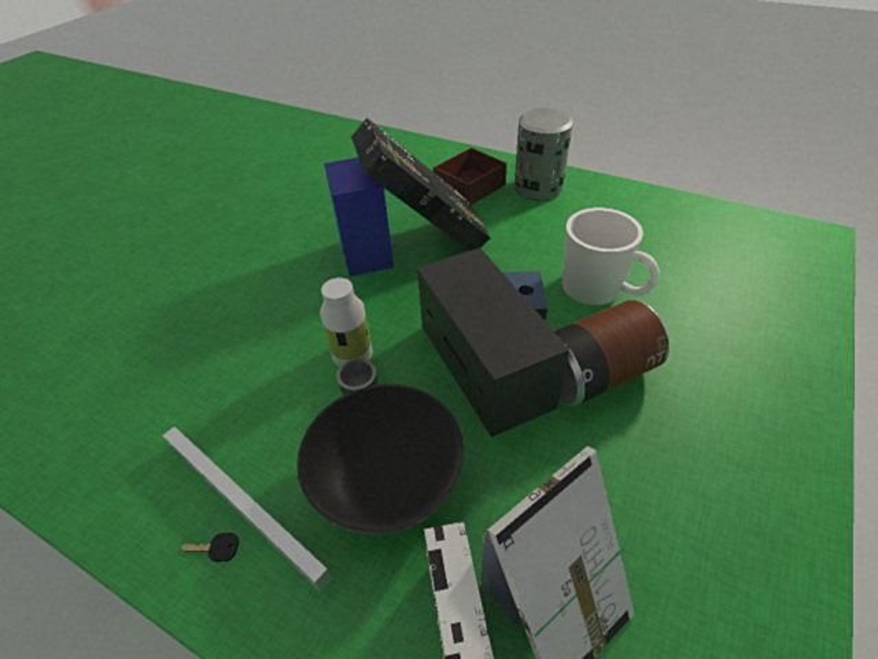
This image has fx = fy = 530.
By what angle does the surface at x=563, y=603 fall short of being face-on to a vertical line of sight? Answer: Roughly 64°.
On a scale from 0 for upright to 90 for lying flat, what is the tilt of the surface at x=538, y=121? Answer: Roughly 89°.
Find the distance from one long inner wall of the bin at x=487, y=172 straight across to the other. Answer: Roughly 6.9 centimeters.
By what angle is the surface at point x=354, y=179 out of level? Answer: Roughly 0°.
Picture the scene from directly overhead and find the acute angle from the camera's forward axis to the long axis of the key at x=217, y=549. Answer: Roughly 87°.
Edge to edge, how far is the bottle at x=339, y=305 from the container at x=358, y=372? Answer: Roughly 0.6 centimeters.
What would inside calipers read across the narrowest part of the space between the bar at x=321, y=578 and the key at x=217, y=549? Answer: Roughly 1.3 centimeters.
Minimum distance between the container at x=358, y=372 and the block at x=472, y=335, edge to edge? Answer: Roughly 7.3 centimeters.
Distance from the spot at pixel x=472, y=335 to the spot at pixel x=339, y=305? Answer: Roughly 13.5 centimeters.
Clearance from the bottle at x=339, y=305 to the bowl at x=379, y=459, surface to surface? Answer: Roughly 7.0 centimeters.
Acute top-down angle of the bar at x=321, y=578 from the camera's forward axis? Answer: Roughly 49°.
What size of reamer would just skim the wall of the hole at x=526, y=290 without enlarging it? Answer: Roughly 1.8 centimeters.
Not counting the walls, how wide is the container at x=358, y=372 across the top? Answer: Roughly 3.3 centimeters.
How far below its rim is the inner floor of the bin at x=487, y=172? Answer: Roughly 3.5 centimeters.
